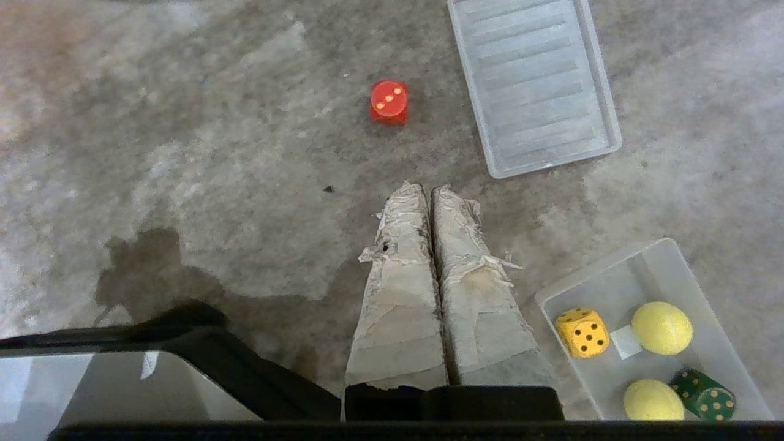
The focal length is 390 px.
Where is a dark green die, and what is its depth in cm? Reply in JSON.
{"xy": [706, 397], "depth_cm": 47.9}
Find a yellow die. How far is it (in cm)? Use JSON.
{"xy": [580, 326], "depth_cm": 49.4}
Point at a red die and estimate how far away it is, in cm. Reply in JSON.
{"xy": [390, 92], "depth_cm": 50.9}
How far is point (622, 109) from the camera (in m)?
0.536
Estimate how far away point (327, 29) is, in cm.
56.8
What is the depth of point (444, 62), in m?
0.555
